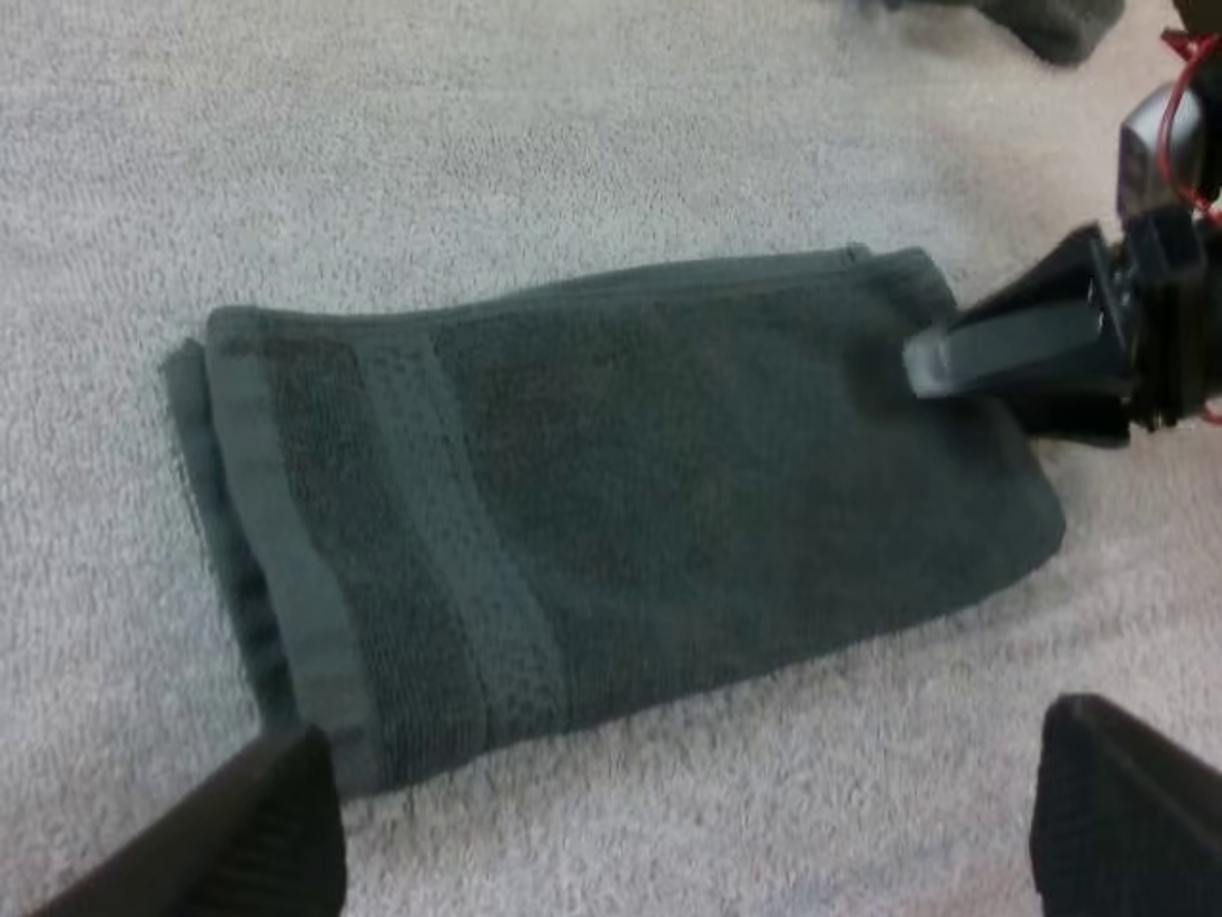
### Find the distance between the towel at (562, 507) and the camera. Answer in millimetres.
around 354 millimetres

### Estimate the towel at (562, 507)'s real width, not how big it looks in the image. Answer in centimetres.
around 14.2 centimetres

